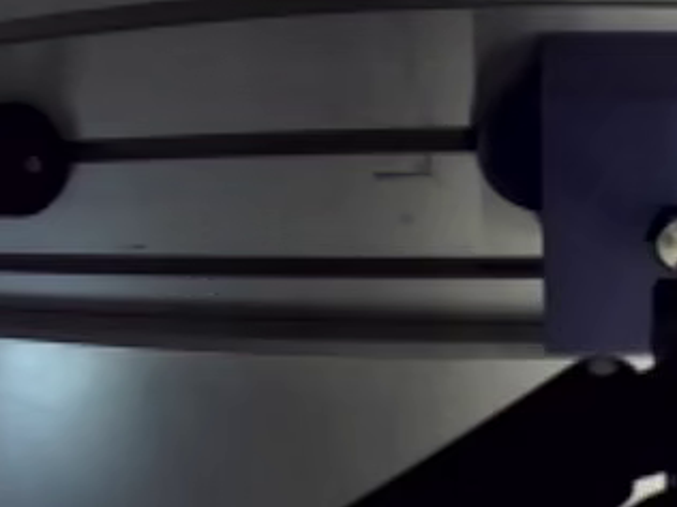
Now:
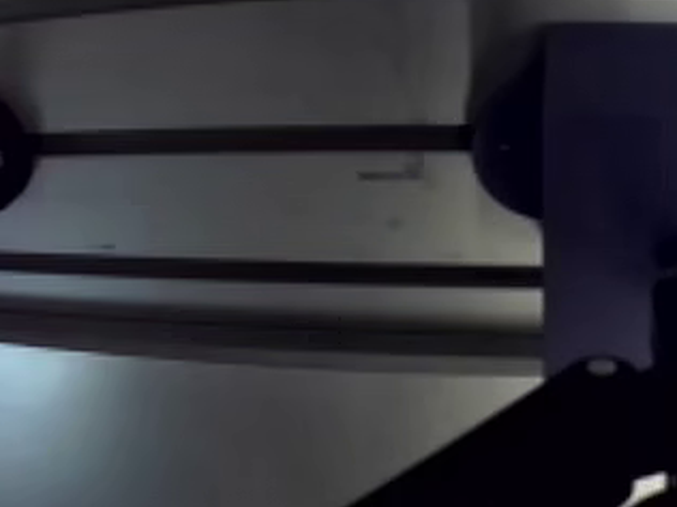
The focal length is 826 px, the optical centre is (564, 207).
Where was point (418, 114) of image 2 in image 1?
[427, 118]
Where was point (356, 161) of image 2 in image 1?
[371, 162]
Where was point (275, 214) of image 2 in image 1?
[295, 213]
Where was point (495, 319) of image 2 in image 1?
[500, 308]
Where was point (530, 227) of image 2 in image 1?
[531, 220]
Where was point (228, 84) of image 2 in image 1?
[253, 93]
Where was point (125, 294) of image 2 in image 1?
[152, 292]
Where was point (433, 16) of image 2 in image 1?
[440, 28]
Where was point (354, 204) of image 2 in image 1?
[369, 202]
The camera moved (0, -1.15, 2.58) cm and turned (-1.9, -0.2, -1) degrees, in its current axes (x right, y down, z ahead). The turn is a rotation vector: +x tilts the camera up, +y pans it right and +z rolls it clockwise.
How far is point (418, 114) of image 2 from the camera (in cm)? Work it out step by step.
Same point in image 1: (427, 118)
Lens distortion: small
Corrected for the turn = (427, 118) rotated by (1.9, 0.2, 1) degrees = (431, 88)
Parallax in y = 88 - 114 = -26 px
Pixels from centre = 88 - 207 = -119 px
Depth = (focal length × move down - pixels from centre × move ahead) / parallax = (826 × (-1.15) - (-119) × 2.58) / (-26) = (-949.9 - (-307.02)) / (-26) = -642.88 / (-26) = 24.7 cm
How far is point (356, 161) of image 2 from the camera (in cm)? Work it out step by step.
Same point in image 1: (371, 162)
Lens distortion: small
Corrected for the turn = (371, 162) rotated by (1.9, 0.2, 1) degrees = (375, 131)
Parallax in y = 131 - 161 = -30 px
Pixels from centre = 131 - 207 = -76 px
Depth = (focal length × move down - pixels from centre × move ahead) / parallax = (826 × (-1.15) - (-76) × 2.58) / (-30) = (-949.9 - (-196.08)) / (-30) = -753.82 / (-30) = 25.1 cm
